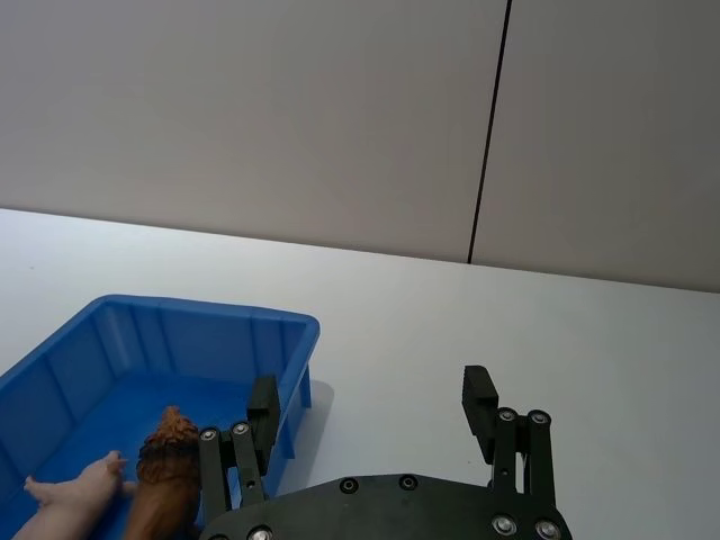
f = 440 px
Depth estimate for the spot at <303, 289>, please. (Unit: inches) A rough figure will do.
19 inches
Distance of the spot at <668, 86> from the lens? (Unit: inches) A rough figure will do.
16 inches
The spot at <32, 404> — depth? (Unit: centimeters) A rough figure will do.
28 centimeters
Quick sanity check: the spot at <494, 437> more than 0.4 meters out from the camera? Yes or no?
No
